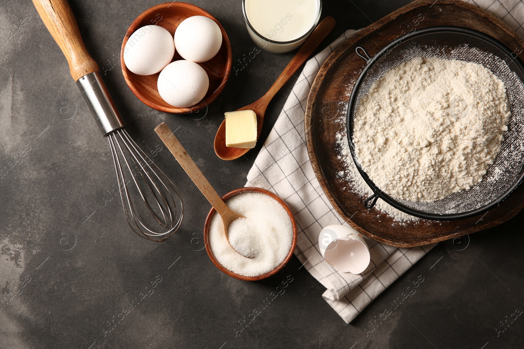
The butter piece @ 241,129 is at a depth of 0.373 m.
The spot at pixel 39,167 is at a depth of 0.409 m.
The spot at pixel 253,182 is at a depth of 0.393 m.
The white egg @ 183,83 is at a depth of 0.342 m.
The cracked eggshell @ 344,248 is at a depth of 0.374 m.
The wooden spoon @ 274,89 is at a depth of 0.392 m.
